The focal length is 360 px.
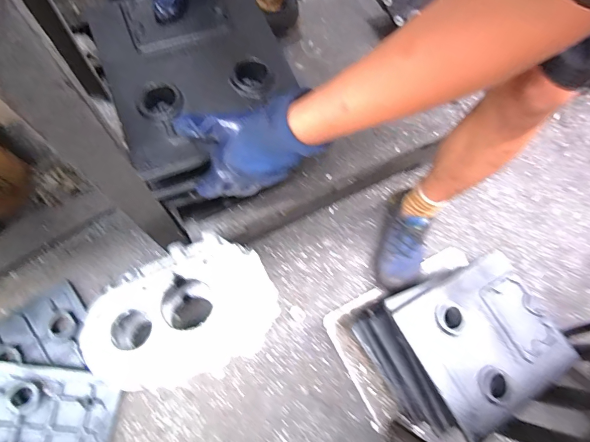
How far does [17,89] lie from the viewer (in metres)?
0.246

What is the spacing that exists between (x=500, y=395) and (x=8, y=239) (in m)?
0.955

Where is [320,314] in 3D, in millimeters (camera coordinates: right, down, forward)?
(54, 204, 784)

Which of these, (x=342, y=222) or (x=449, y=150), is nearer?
(x=449, y=150)

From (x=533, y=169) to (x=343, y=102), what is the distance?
35.22 inches

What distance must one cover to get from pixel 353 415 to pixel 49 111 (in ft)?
2.383

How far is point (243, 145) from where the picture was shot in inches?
14.32

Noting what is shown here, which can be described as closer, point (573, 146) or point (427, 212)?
point (427, 212)

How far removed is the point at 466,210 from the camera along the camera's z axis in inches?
36.46

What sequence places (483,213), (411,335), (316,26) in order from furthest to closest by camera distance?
(483,213) → (316,26) → (411,335)

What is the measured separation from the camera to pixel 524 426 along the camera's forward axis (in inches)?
20.03

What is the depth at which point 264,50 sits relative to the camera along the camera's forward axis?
443 millimetres

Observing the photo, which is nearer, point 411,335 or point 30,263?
point 411,335

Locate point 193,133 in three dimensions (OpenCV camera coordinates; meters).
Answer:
(-0.111, -0.095, 0.389)

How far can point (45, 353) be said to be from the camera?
669mm

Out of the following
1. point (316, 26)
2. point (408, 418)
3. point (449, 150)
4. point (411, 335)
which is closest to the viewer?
point (411, 335)

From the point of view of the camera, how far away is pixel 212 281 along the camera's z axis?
0.551 metres

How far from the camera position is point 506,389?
54.2cm

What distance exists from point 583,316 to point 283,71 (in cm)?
88.5

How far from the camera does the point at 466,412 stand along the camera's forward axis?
0.513 m

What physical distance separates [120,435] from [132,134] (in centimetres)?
58.3

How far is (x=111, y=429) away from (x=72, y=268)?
33.0 cm

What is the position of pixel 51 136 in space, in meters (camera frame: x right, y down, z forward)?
(-0.203, -0.070, 0.291)
